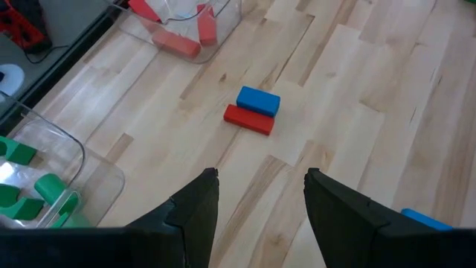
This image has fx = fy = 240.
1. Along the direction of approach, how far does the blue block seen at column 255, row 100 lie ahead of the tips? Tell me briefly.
Close to 10.2 in.
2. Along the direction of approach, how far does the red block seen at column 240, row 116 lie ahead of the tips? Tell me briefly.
Close to 10.1 in.
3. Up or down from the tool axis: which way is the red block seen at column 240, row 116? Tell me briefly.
You'd move down.
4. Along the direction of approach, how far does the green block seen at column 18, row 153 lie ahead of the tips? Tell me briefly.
Close to 9.3 in.
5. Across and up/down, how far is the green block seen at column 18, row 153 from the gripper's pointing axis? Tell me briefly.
The gripper should go 13.8 in left and 3.7 in down.
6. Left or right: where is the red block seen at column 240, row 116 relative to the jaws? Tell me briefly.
Looks like left.
